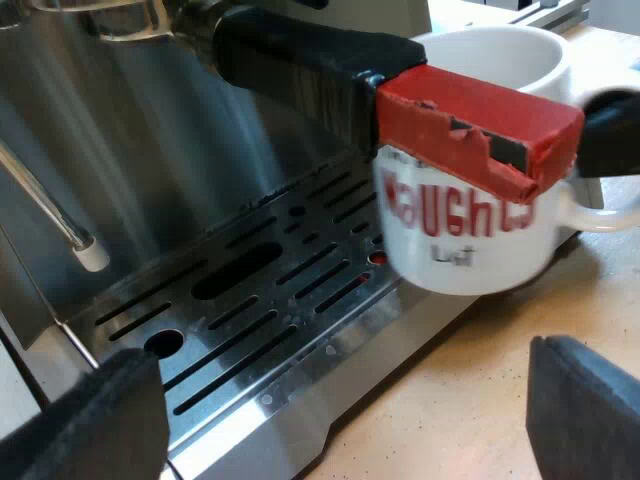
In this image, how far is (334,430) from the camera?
0.304m

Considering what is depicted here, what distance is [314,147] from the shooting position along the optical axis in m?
0.387

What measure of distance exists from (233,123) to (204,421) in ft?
0.544

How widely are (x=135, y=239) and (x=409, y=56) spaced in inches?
8.18

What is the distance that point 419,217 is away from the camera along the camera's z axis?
25.5 centimetres

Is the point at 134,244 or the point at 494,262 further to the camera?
the point at 134,244

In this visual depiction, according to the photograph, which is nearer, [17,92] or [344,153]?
[17,92]

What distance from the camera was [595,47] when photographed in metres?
0.603

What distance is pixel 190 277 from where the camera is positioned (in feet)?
1.064

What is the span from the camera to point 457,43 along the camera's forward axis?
27.8cm

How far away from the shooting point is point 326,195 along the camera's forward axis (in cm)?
37.1

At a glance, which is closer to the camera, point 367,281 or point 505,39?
point 505,39

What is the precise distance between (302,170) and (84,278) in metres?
0.148

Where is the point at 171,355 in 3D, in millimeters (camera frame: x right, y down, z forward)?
(-73, 47, 283)

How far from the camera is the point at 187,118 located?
316mm

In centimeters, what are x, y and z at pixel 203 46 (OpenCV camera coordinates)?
(-4.2, -7.0, 20.4)

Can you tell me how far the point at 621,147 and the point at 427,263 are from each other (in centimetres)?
9.2

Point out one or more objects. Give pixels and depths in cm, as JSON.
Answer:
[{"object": "espresso machine", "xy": [150, 130], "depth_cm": 30.4}]
